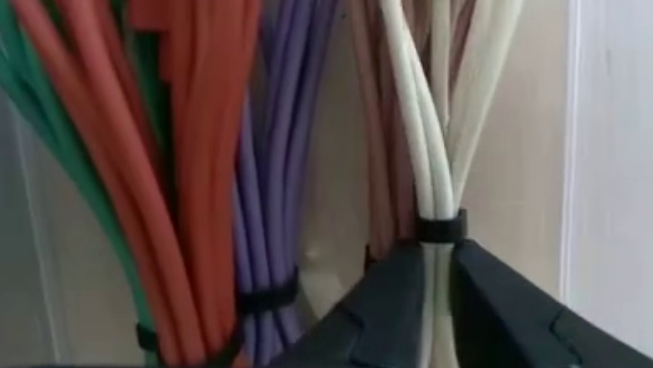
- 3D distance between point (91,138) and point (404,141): 5.4 cm
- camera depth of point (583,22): 11.2 cm
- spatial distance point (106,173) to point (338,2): 5.3 cm
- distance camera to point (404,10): 9.3 cm
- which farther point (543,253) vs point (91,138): point (543,253)
